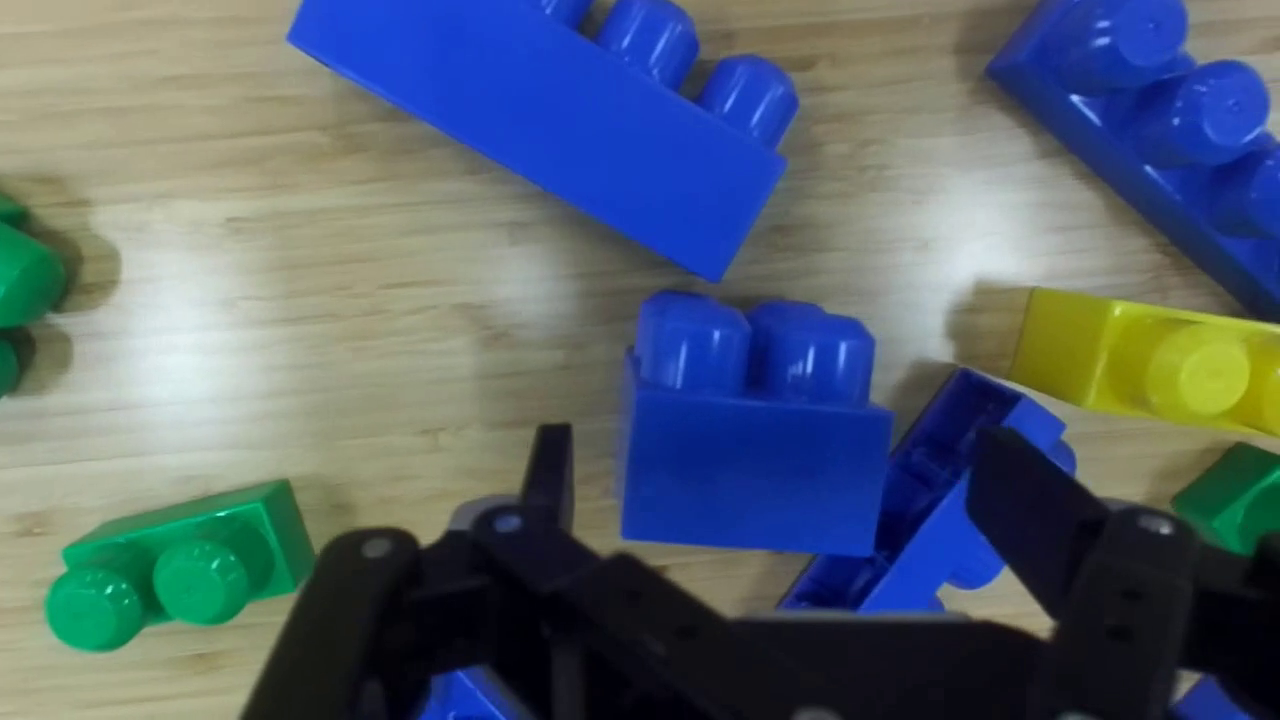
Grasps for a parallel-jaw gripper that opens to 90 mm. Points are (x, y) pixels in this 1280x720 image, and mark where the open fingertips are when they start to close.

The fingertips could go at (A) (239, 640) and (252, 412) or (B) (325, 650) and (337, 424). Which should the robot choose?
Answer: A

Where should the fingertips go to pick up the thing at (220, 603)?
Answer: [[57, 559], [334, 539]]

